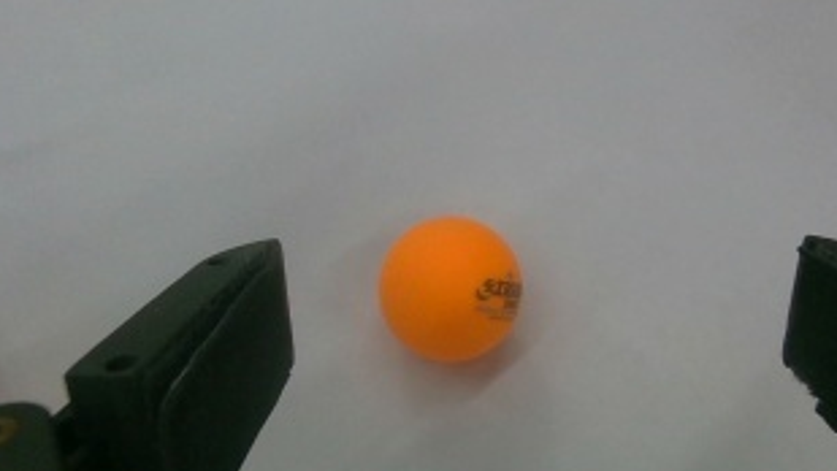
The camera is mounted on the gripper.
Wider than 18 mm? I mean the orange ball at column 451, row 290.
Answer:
Yes
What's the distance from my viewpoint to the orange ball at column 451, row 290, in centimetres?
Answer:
Around 15 cm
